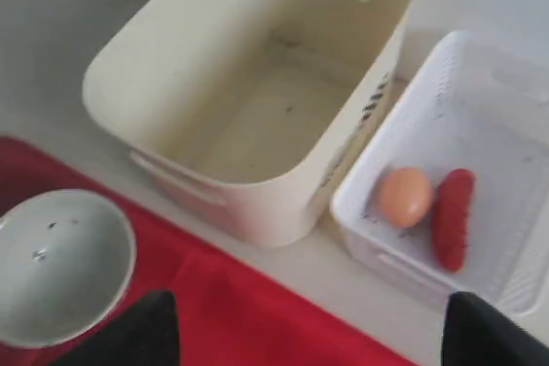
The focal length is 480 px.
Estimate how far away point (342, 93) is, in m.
0.49
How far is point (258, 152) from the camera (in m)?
0.47
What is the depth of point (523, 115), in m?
0.44
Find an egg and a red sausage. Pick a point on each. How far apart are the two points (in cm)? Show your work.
Egg: pixel (404, 197), depth ~ 39.6 cm
Red sausage: pixel (455, 220), depth ~ 39.5 cm
Difference in the image plane ~ 4.6 cm
Depth difference = 39.6 - 39.5 = 0.1 cm
Straight-line distance = sqrt(difference in the image plane**2 + depth difference**2) = sqrt(4.6**2 + 0.1**2) = 4.6 cm
